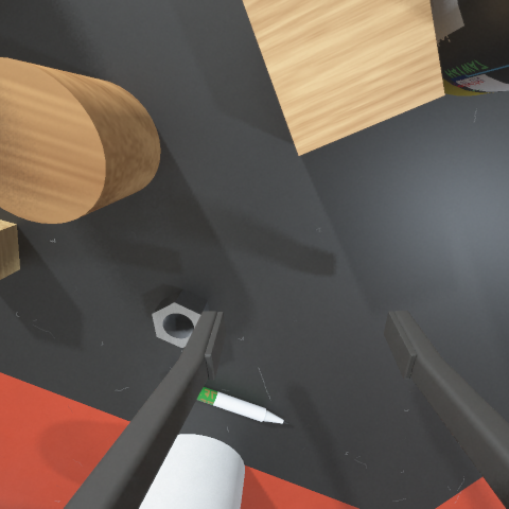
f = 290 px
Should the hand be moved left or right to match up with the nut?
For the nut, it's left.

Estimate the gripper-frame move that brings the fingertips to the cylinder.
It's 8 cm to the left, 7 cm up and 0 cm forward.

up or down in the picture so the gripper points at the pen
Shift down, then it points at the pen.

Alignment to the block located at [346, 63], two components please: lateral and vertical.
1 cm to the right and 9 cm up.

